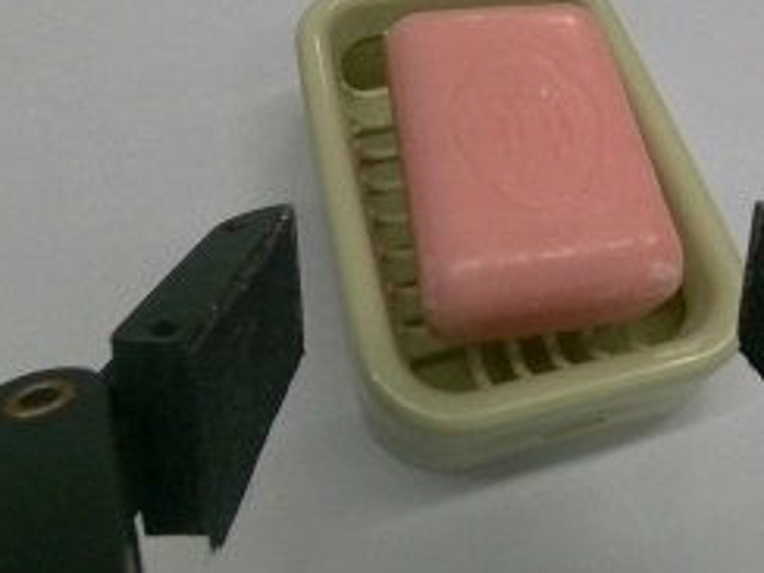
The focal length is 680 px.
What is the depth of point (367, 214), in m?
0.152
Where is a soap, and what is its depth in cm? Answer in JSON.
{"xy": [524, 164], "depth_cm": 13.9}
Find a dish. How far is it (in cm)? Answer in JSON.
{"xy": [524, 424], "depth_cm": 13.0}
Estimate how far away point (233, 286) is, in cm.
7.8
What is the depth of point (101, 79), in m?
0.201
